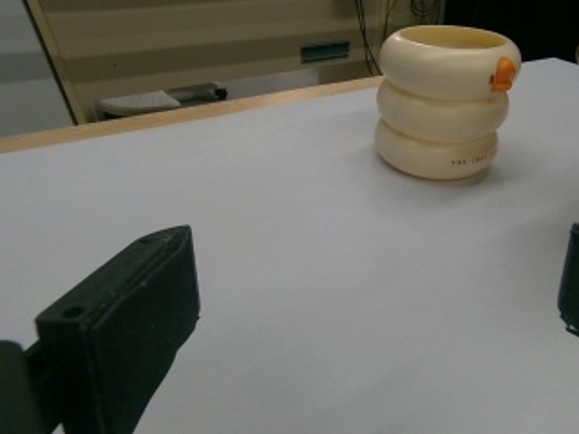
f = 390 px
the cream cup depth estimate - 27.6cm
the cream cup real width - 9.6cm
